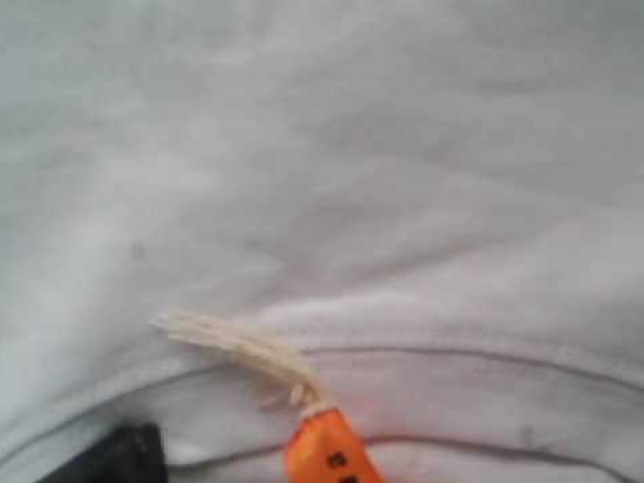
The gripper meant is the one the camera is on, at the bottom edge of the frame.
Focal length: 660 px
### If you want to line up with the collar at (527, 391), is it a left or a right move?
Right

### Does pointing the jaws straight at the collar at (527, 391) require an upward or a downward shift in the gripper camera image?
Up

